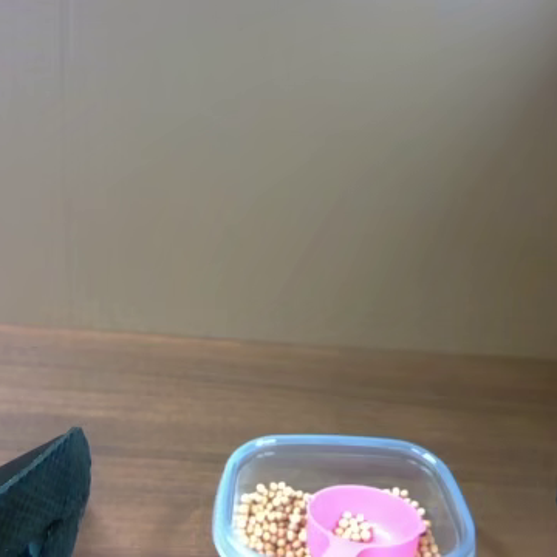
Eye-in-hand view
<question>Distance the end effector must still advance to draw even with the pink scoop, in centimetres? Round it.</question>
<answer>17</answer>
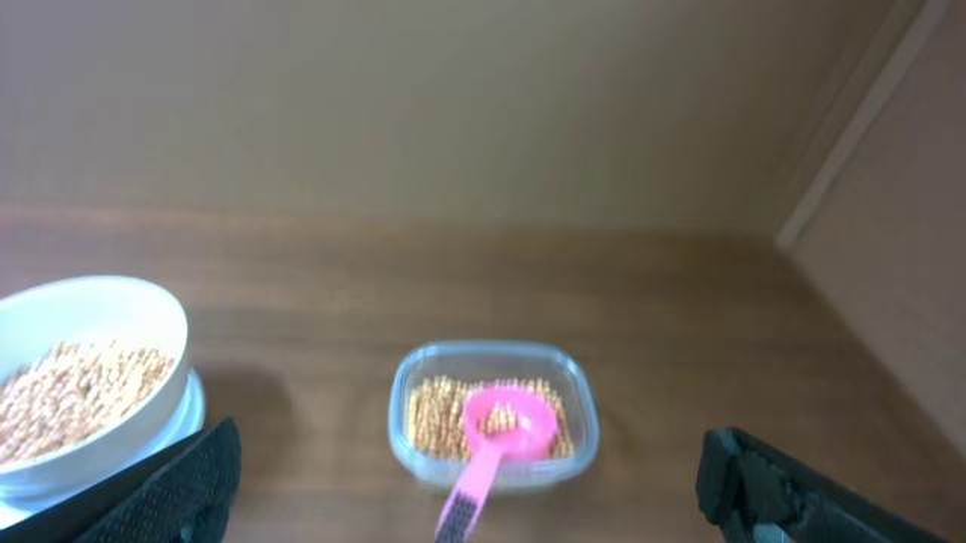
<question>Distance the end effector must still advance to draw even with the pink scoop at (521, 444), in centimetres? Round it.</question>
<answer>20</answer>
